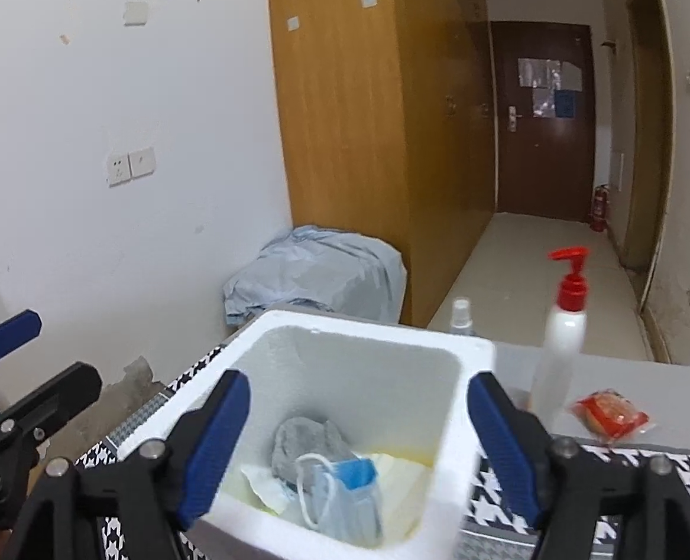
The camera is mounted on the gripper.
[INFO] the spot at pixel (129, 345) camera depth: 104.5 centimetres
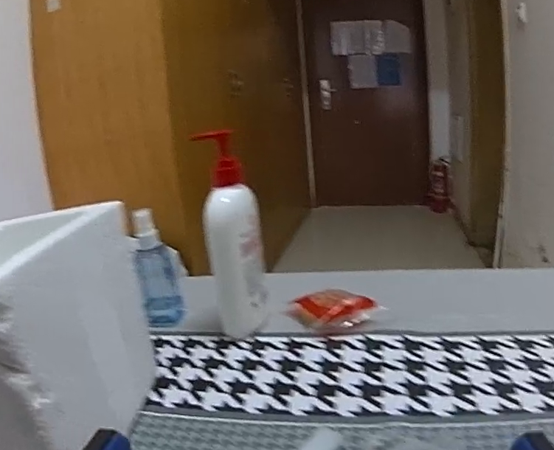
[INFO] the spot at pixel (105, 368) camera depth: 28.9 centimetres
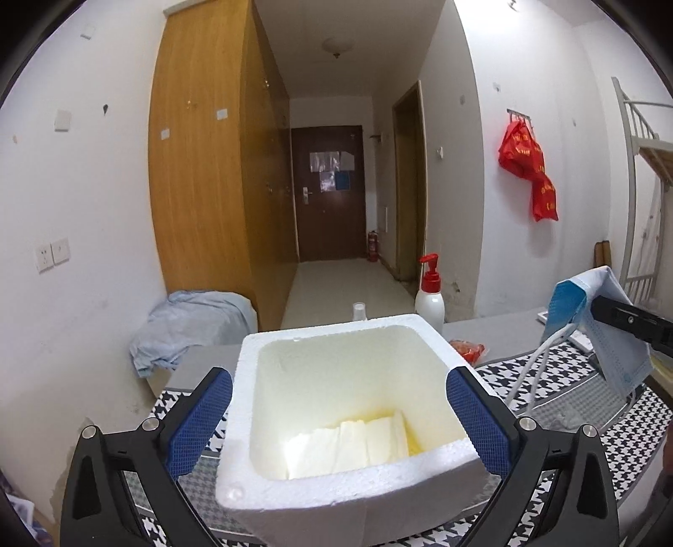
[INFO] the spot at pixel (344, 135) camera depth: 326.5 centimetres
